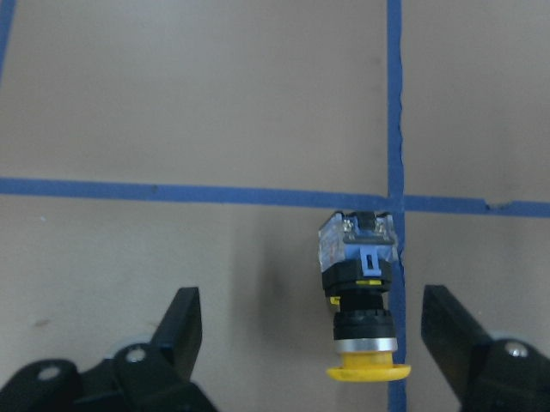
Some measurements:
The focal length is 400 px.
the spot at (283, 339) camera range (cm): 19.2
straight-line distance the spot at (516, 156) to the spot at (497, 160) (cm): 1.1
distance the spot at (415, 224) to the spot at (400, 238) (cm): 1.1
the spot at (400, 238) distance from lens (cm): 20.4
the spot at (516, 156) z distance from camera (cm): 21.5
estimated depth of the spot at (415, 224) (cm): 20.5
